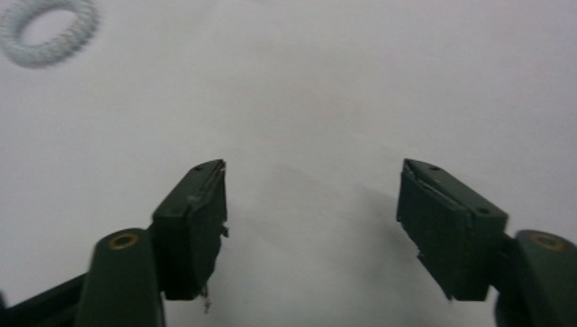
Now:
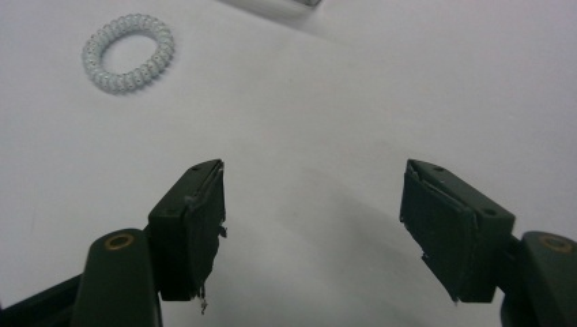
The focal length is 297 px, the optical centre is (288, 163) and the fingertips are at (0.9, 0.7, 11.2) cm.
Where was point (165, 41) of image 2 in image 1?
[85, 11]
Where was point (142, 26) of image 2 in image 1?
[63, 0]
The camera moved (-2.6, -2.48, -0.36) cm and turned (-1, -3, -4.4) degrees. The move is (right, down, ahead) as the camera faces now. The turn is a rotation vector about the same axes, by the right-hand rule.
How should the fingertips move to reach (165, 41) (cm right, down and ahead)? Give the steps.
In image 1: (85, 11)
Lens distortion: small
Without the rotation = (85, 11) rotated by (1, 3, 4.4) degrees = (117, -5)
Parallax in x = 117 - 165 = -48 px
Pixels from centre = 117 - 288 = -171 px
Depth = (focal length * move right - pixels from centre * move ahead) / parallax = (297 * (-2.6) - (-171) * (-0.36)) / (-48) = (-772.2 - 61.56) / (-48) = -833.76 / (-48) = 17.4 cm
Right of the camera = (x - centre x) * depth / focal length = (165 - 288) * 17.4 / 297 = -7.2 cm
Down from the camera = (y - centre y) * depth / focal length = (41 - 163) * 17.4 / 297 = -7.1 cm
From the fingertips = (right, down, depth) - fingertips = (-7.2, -7.1, 17.4) - (0.9, 0.7, 11.2) = (-8.1, -7.8, 6.2) cm
Between the fingers? no
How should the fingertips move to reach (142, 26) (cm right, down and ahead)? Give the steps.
In image 1: (63, 0)
Lens distortion: small
Without the rotation = (63, 0) rotated by (1, 3, 4.4) degrees = (97, -17)
Parallax in x = 97 - 142 = -45 px
Pixels from centre = 97 - 288 = -191 px
Depth = (focal length * move right - pixels from centre * move ahead) / parallax = (297 * (-2.6) - (-191) * (-0.36)) / (-45) = (-772.2 - 68.76) / (-45) = -840.96 / (-45) = 18.7 cm
Right of the camera = (x - centre x) * depth / focal length = (142 - 288) * 18.7 / 297 = -9.2 cm
Down from the camera = (y - centre y) * depth / focal length = (26 - 163) * 18.7 / 297 = -8.6 cm
From the fingertips = (right, down, depth) - fingertips = (-9.2, -8.6, 18.7) - (0.9, 0.7, 11.2) = (-10.1, -9.3, 7.5) cm
Between the fingers? no
